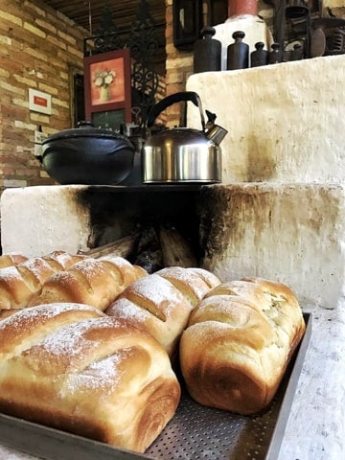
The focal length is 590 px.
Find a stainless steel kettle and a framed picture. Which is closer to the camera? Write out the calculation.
Stainless steel kettle: pixel (182, 148), depth ~ 156.0 cm
Framed picture: pixel (108, 88), depth ~ 309.4 cm
Comparison: 156.0 < 309.4
Closer: stainless steel kettle
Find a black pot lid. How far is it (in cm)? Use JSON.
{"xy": [85, 133], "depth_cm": 171.6}
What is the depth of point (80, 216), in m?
1.748
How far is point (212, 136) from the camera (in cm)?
159.3
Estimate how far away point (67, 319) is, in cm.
106.5
